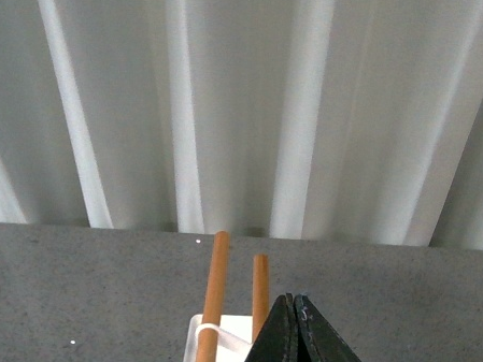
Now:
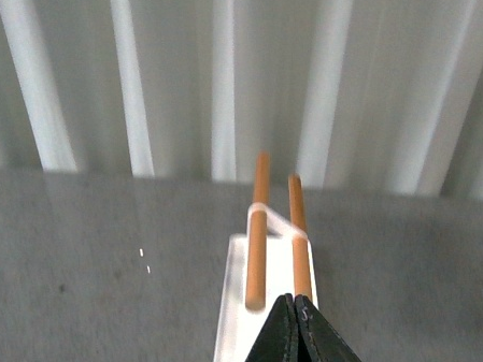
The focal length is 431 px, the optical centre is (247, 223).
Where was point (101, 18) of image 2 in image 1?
[41, 60]
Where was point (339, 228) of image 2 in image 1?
[317, 295]
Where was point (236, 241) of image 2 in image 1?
[198, 318]
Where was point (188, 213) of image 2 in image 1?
[147, 279]
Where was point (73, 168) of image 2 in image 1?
[22, 220]
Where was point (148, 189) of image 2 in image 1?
[105, 246]
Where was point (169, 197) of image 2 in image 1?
[127, 257]
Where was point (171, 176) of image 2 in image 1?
[132, 227]
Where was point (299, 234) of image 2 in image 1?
hidden
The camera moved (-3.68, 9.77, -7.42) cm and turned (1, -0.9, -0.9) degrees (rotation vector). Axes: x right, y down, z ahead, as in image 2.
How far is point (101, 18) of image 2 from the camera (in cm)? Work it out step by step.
In image 1: (41, 60)
Lens distortion: small
Corrected for the turn = (41, 60) rotated by (-1, 0.9, 0.9) degrees = (53, 67)
Disparity in y = 67 - 18 = 49 px
Pixels from centre = 67 - 223 = -156 px
Depth = (focal length * move down - pixels from centre * move ahead) / disparity = (431 * 9.77 - (-156) * (-7.42)) / 49 = (4210.87 - 1157.52) / 49 = 3053.35 / 49 = 62.3 cm
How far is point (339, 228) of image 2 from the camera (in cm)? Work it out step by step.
In image 1: (317, 295)
Lens distortion: small
Corrected for the turn = (317, 295) rotated by (-1, 0.9, 0.9) degrees = (323, 304)
Disparity in y = 304 - 228 = 76 px
Pixels from centre = 304 - 223 = 81 px
Depth = (focal length * move down - pixels from centre * move ahead) / disparity = (431 * 9.77 - 81 * (-7.42)) / 76 = (4210.87 - (-601.02)) / 76 = 4811.89 / 76 = 63.3 cm
